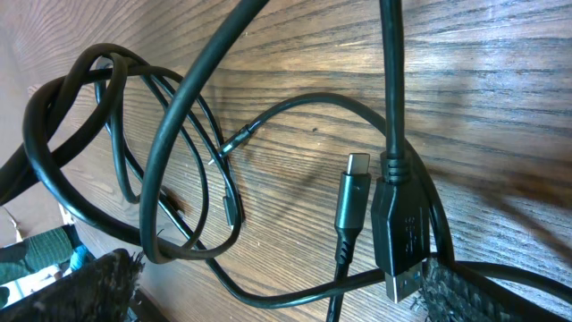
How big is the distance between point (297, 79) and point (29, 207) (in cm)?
93.9

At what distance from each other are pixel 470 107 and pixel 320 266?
0.12m

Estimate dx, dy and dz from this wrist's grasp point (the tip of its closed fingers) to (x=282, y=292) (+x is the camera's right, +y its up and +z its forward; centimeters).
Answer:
(0.0, -6.6, 12.3)

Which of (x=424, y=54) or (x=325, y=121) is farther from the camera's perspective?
(x=325, y=121)

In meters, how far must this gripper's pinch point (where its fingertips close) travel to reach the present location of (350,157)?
0.04

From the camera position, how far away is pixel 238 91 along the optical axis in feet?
0.61

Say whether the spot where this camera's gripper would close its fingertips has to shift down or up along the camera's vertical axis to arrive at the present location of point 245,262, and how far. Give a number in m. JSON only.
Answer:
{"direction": "down", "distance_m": 0.051}

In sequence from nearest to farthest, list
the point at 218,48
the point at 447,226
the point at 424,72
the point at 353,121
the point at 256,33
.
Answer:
the point at 218,48 < the point at 447,226 < the point at 424,72 < the point at 353,121 < the point at 256,33

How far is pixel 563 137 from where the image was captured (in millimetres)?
90

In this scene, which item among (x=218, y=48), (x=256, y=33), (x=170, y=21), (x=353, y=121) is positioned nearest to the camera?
(x=218, y=48)

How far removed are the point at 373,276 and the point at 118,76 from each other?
0.12 meters

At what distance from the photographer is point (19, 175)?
8.0cm

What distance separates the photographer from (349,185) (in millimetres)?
98

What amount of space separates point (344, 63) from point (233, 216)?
0.463 feet

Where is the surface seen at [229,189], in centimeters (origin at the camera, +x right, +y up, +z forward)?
(-4.0, -2.2, 21.3)

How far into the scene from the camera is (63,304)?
62 mm

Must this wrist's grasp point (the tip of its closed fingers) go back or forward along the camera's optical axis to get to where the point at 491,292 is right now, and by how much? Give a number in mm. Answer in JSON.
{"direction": "back", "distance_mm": 28}

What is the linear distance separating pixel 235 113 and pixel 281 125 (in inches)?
1.63

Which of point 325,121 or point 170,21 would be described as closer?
point 325,121

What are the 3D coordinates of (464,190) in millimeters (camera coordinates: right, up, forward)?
(71, -12, 113)

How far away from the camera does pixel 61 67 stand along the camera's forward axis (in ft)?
1.45

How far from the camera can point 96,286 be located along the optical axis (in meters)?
0.07

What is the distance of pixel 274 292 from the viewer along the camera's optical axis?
22.5 cm

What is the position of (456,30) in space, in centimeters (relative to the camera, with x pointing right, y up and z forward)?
(6.0, 4.5, 10.0)

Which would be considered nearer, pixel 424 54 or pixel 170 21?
pixel 424 54

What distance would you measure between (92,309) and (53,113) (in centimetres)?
5.8

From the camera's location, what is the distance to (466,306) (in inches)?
2.90
